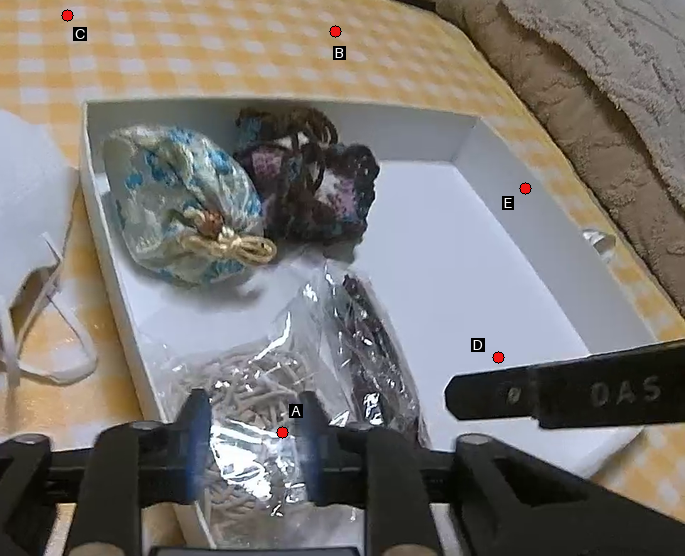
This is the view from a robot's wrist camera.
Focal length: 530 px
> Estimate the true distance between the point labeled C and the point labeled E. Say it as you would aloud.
forty centimetres
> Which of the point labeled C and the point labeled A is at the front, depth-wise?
the point labeled A
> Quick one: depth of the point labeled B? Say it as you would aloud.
fifty-three centimetres
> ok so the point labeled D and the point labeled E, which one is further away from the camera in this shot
the point labeled E
